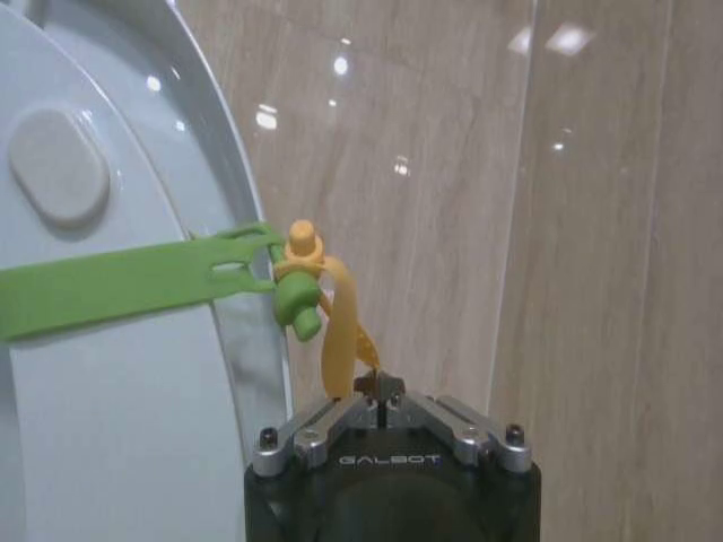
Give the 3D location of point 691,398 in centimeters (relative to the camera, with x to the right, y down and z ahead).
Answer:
(28.7, 7.7, 32.1)

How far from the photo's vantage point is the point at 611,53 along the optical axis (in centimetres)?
48.1

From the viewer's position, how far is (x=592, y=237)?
0.465 metres

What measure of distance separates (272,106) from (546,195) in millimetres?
433

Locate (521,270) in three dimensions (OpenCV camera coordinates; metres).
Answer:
(0.243, -0.012, 0.573)

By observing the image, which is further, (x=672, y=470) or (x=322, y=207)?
(x=322, y=207)

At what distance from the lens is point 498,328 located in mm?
560

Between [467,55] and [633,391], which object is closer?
[633,391]

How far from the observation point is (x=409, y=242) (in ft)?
1.825

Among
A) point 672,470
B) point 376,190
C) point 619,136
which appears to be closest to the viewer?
point 672,470

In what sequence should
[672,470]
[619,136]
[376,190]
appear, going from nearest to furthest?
1. [672,470]
2. [619,136]
3. [376,190]

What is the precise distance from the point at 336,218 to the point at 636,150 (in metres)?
0.380

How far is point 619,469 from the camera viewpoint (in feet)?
1.242

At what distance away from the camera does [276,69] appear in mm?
556

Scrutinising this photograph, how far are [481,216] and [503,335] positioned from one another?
142 millimetres

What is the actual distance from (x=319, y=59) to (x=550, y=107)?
1.236ft

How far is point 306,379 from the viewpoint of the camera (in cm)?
55.1

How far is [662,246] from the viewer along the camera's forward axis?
0.371 meters

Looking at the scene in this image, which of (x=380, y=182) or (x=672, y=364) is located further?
(x=380, y=182)

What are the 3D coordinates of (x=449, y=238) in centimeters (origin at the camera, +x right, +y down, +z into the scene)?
(12.8, -4.8, 56.4)

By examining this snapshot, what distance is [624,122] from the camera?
0.443m

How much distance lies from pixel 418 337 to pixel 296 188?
24.5 cm

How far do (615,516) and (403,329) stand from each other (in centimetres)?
29.1
